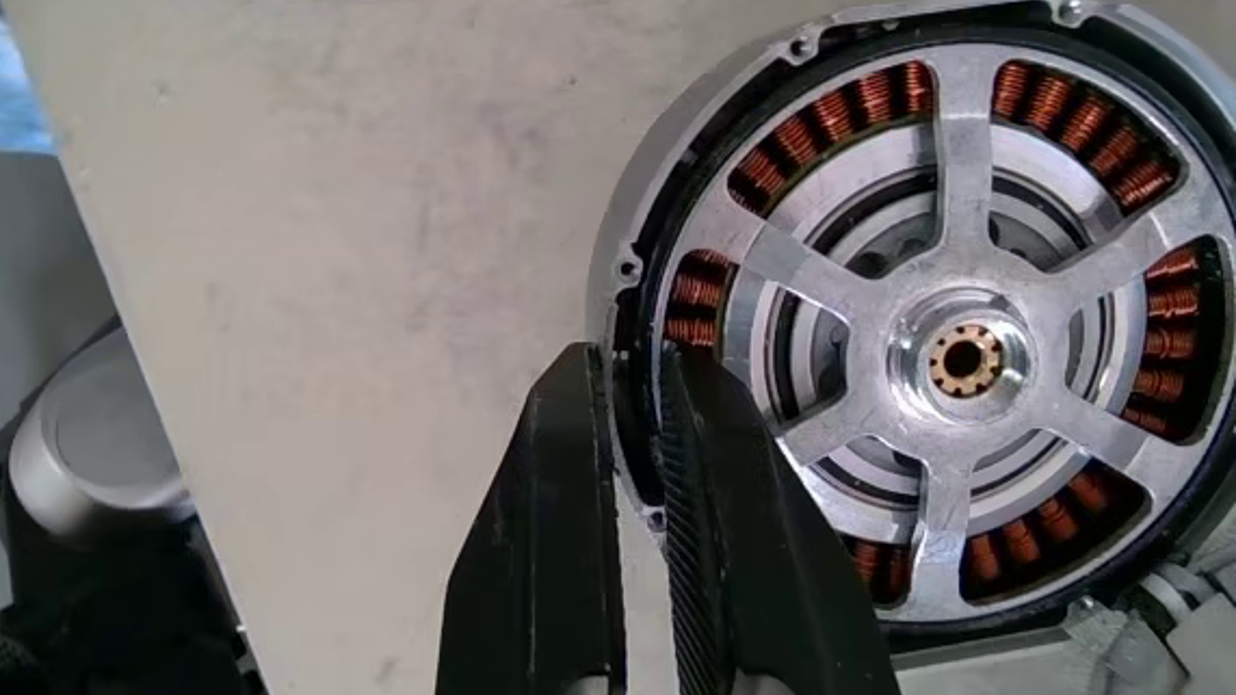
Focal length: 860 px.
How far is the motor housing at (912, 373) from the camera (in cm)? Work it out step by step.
Real size ≈ 7.1 cm
Opposite edges: (912, 5), (912, 628)
Apparent size = 628 − 5 = 623 px
Distance = focal length × real size / apparent size = 860 × 7.1 / 623 = 9.8 cm
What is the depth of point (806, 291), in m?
0.096
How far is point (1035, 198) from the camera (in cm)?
9.7
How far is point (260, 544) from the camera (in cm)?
20.1
